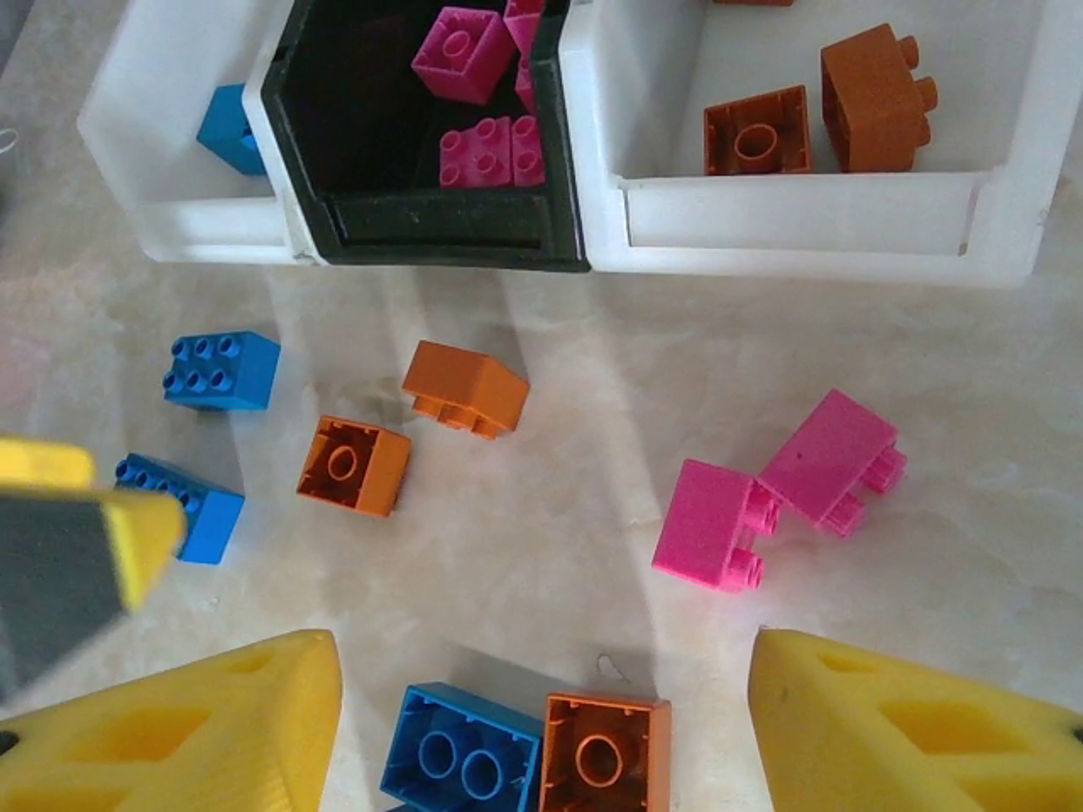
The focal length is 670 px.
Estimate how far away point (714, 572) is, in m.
0.17
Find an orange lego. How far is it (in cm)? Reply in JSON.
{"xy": [604, 757], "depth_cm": 18.4}
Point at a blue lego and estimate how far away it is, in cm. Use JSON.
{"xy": [461, 753], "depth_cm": 19.7}
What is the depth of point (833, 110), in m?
0.20
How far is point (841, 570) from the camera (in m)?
0.19
